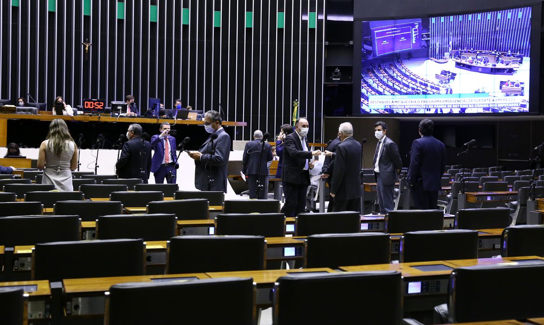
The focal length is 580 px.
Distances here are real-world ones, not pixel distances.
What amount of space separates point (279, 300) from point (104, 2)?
53.4 ft

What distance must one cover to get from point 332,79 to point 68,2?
823 cm

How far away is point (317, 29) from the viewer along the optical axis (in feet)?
60.0

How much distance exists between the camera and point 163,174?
8.61m

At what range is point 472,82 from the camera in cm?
1588

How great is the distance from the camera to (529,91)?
15047mm

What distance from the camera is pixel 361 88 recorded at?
1752cm

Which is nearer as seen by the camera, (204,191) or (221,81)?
(204,191)

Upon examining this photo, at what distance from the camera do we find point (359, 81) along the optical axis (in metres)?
17.5

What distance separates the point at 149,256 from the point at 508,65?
1454cm

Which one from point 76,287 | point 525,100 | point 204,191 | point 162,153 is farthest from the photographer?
point 525,100

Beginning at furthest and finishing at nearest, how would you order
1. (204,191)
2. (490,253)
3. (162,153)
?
(162,153) → (204,191) → (490,253)

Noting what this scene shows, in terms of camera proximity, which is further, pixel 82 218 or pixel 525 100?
pixel 525 100

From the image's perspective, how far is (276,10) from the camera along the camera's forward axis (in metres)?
18.1

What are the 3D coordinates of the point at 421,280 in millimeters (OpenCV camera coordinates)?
(627, 496, 2424)

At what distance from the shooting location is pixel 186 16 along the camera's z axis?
17.3 meters

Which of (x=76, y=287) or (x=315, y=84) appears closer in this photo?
(x=76, y=287)

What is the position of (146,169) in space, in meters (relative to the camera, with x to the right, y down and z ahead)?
(-1.69, 0.10, 7.75)

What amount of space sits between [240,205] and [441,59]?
13.3m

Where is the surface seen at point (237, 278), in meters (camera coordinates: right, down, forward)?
(-0.11, 0.38, 1.89)

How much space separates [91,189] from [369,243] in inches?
135

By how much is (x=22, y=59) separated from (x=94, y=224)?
45.4 feet

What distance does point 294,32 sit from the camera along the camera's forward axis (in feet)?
59.4
